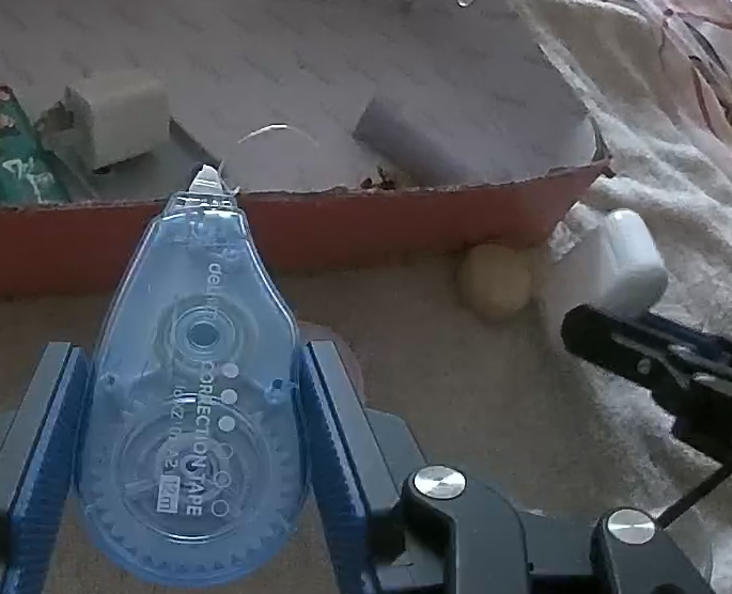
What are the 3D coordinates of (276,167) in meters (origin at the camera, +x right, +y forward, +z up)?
(-0.035, 0.251, 0.050)

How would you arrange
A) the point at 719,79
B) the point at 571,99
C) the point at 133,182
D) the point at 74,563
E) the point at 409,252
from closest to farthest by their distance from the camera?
1. the point at 74,563
2. the point at 133,182
3. the point at 409,252
4. the point at 571,99
5. the point at 719,79

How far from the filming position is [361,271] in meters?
0.245

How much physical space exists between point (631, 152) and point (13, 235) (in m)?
0.356

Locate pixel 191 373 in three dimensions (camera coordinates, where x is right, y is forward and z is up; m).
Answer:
(-0.030, 0.111, -0.014)

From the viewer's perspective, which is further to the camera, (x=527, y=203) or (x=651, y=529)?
(x=527, y=203)

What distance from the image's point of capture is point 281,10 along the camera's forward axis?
0.311 meters

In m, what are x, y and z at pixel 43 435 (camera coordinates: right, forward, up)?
(-0.046, 0.087, -0.022)

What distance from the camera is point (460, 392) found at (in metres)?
0.237

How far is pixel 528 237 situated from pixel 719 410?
14.0 cm

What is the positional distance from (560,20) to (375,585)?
450 mm

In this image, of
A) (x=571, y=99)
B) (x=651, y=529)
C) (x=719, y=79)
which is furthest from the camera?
(x=719, y=79)

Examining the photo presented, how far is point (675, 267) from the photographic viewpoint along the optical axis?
34.1 centimetres

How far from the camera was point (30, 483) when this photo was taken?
7.7 cm

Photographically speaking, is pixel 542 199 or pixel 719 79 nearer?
pixel 542 199

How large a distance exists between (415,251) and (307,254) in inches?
1.91

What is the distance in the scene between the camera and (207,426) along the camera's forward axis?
10.7cm

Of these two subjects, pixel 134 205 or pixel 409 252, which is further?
pixel 409 252

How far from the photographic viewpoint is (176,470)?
0.103 metres

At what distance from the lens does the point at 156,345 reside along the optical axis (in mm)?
112

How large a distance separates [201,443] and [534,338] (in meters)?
0.189

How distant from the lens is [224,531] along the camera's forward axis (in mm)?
102

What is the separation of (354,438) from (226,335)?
0.033m
